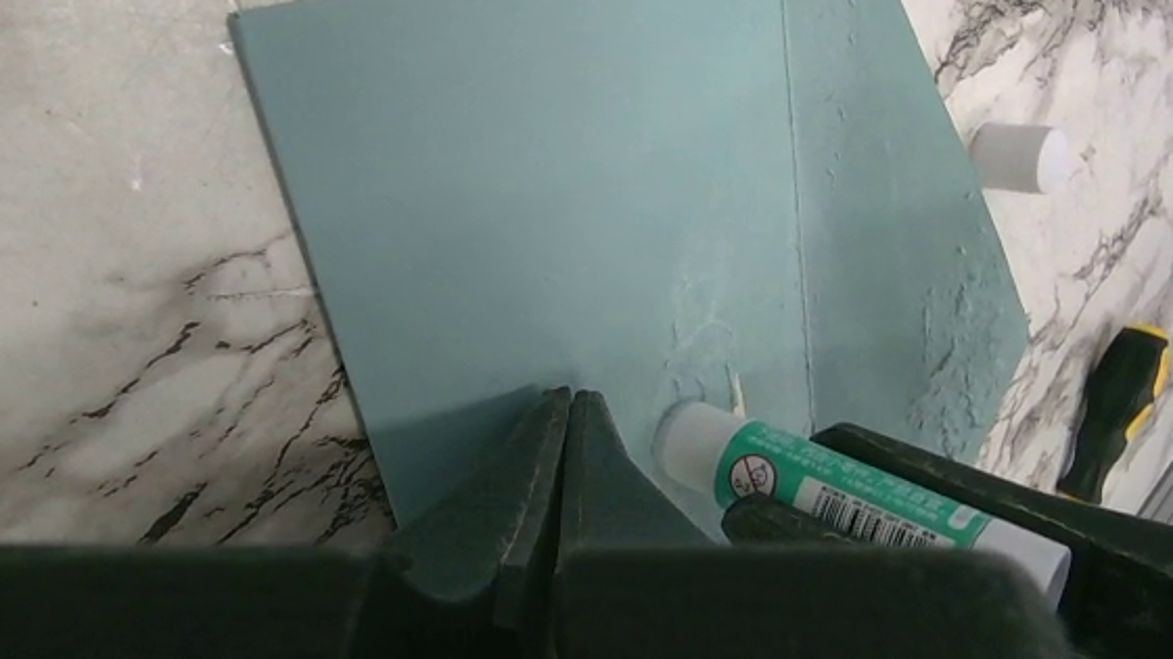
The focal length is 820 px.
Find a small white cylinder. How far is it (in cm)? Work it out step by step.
Location: (1015, 157)
Opposite edges: (970, 155), (1072, 161)
Size in pixels = sqrt((1072 - 970)**2 + (161 - 155)**2) = 102 px
Physical size ~ 2.9 cm
Depth = focal length * physical size / size in pixels = 820 * 2.9 / 102 = 23.3 cm
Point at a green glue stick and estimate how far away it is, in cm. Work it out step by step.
Location: (718, 452)
Opposite edges: (657, 436), (1067, 573)
Size in pixels = sqrt((1067 - 657)**2 + (573 - 436)**2) = 432 px
Physical size ~ 7.8 cm
Depth = focal length * physical size / size in pixels = 820 * 7.8 / 432 = 14.8 cm
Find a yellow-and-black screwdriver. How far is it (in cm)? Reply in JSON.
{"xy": [1123, 390], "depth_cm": 35.5}
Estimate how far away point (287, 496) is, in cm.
12.3
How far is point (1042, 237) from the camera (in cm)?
29.9
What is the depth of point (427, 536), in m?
0.082
